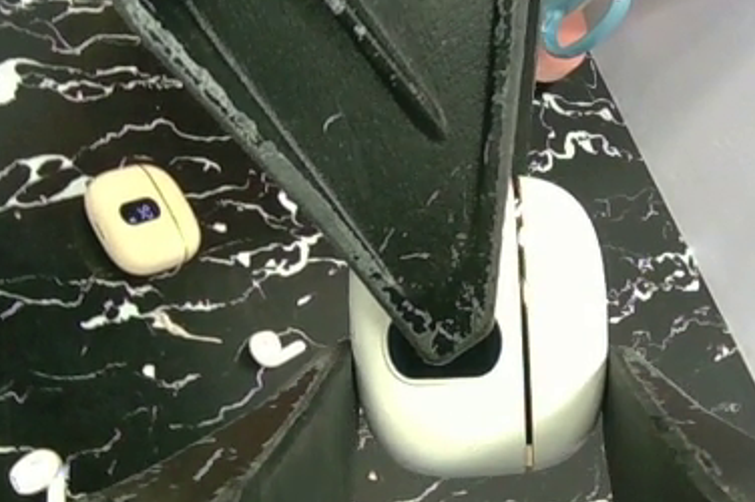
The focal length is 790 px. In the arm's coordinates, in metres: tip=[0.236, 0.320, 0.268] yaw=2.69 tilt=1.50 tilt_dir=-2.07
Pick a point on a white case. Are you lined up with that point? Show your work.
White case: at (567, 342)
Spot straight below the gripper: (480, 361)
Offset right in the picture ≈ -0.001 m
Offset up in the picture ≈ -0.006 m (as if seen from straight overhead; perspective puts the point's pixel above the landing spot)
Picture right, in the arm's axes = (cos(yaw), sin(yaw)) = (cos(2.69), sin(2.69)) = (-0.900, 0.436)
Picture up, in the arm's axes = (-sin(yaw), cos(yaw)) = (-0.436, -0.900)
Move = offset right * picture right + offset up * picture up = -0.001 * (-0.900, 0.436) + (-0.006) * (-0.436, -0.900) = (0.004, 0.005) m
Target = tip + move = (0.236, 0.320) + (0.004, 0.005) = (0.240, 0.325) m
Distance to move = sqrt(0.004^2 + 0.005^2) = 0.006 m
Lined up (within 0.02 m)? 0.006 < 0.02, so yes
